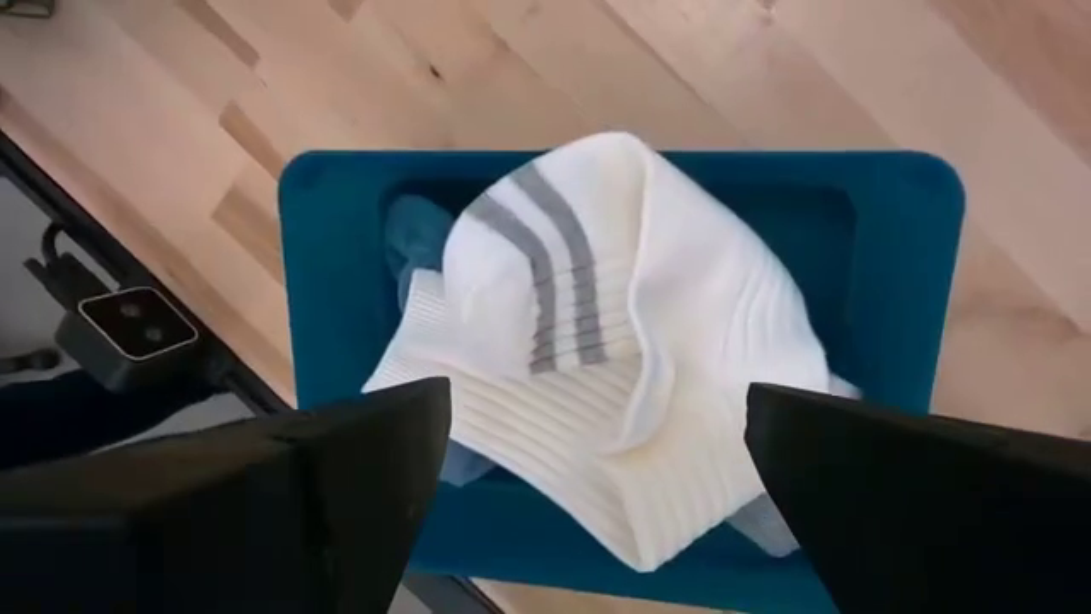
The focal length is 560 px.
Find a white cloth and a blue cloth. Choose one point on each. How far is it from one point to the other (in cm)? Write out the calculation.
White cloth: at (611, 425), depth ~ 21.2 cm
Blue cloth: at (418, 220), depth ~ 25.9 cm
Offset in the image plane ~ 12.0 cm
Depth offset = 25.9 - 21.2 = 4.7 cm
Distance = sqrt(offset in the image plane**2 + depth offset**2) = sqrt(12.0**2 + 4.7**2) = 12.9 cm
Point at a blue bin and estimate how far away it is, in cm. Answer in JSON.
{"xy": [854, 214], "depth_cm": 25.1}
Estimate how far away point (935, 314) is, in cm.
19.9
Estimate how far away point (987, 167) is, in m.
0.239
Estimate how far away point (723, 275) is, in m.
0.194
